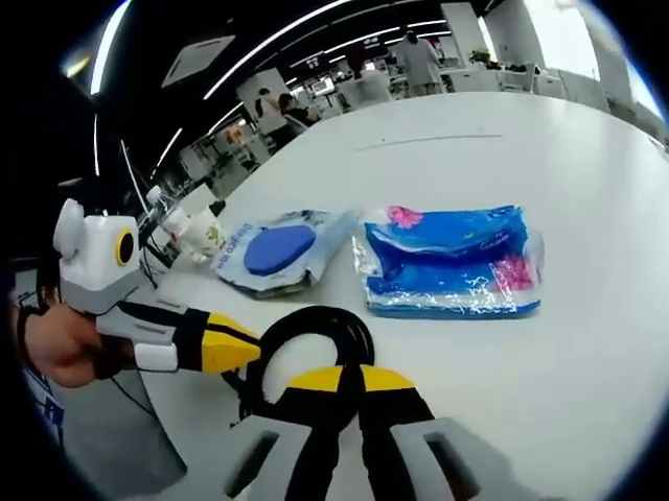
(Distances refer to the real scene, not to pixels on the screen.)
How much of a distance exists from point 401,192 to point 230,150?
4.943 meters

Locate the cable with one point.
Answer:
(314, 328)

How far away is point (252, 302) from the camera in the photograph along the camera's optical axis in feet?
0.731

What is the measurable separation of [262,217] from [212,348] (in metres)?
0.288

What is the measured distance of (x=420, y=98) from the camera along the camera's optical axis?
0.666 meters

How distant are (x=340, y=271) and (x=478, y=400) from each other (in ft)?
0.506

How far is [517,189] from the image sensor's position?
17.8 cm

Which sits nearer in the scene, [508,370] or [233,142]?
[508,370]

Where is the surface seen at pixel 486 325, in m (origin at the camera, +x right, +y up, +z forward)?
(0.091, -0.041, 0.117)

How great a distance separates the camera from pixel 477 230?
0.522 ft

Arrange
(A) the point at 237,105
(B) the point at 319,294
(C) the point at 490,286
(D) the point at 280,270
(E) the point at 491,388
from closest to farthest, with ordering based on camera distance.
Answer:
(E) the point at 491,388, (C) the point at 490,286, (B) the point at 319,294, (D) the point at 280,270, (A) the point at 237,105

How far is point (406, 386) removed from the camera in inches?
3.10

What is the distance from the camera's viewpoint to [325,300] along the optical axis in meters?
0.187

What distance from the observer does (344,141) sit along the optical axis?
50.5 centimetres

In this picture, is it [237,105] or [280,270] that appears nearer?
[280,270]

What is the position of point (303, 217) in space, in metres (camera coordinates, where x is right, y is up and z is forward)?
(-0.056, 0.060, 0.289)

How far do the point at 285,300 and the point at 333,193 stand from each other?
18.0 cm

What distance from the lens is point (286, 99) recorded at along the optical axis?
81.39 inches
